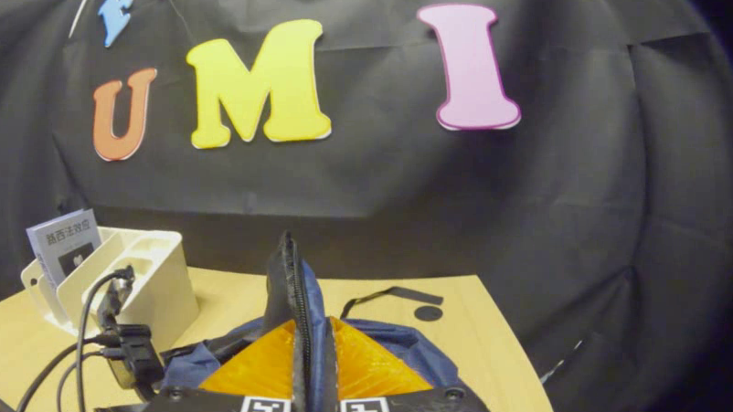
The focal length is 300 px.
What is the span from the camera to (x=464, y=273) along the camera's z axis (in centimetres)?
64.8

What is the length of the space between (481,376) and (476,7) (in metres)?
0.74

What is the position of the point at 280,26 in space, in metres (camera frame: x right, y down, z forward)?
(-0.172, -0.465, 0.549)

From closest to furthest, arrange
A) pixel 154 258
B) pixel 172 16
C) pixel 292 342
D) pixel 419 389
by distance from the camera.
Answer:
pixel 419 389 → pixel 292 342 → pixel 154 258 → pixel 172 16

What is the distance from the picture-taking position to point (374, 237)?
0.62m

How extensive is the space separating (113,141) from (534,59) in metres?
1.16

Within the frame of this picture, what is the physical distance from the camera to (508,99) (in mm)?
487

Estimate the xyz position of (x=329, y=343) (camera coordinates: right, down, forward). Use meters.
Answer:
(-0.013, 0.064, 0.111)

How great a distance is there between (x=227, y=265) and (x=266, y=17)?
2.332 feet

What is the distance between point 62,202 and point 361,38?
4.334 feet

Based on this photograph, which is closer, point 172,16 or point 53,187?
point 172,16

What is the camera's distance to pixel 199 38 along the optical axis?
57.7 centimetres

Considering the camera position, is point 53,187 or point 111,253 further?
point 53,187

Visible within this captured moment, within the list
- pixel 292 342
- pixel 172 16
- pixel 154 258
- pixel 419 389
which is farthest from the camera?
pixel 172 16

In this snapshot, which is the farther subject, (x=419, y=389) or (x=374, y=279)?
(x=374, y=279)

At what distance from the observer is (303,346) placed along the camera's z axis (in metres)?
0.10

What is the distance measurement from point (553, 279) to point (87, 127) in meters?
1.51

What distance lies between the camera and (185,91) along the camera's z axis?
0.61m

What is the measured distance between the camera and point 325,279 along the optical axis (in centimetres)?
67.1

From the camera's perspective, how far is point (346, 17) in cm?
52.9

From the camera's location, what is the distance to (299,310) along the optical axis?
0.13m

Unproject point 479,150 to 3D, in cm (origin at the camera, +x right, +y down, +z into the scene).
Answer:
(21.9, -11.9, 53.9)

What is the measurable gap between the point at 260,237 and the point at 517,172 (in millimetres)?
575
